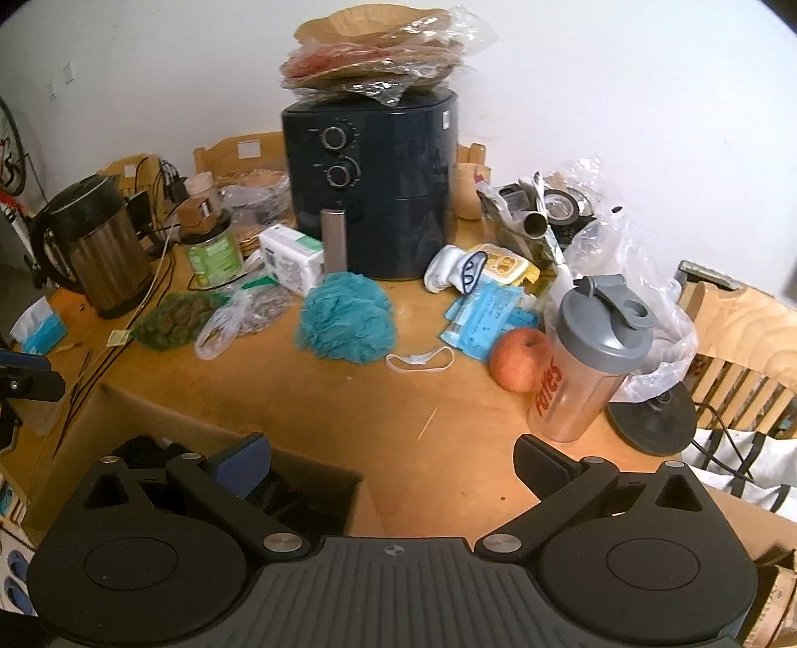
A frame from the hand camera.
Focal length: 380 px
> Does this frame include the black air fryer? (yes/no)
Yes.
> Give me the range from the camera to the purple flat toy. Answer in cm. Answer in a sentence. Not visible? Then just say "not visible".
not visible
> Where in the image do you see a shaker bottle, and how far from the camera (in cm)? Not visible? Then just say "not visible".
(x=593, y=359), 27.1 cm
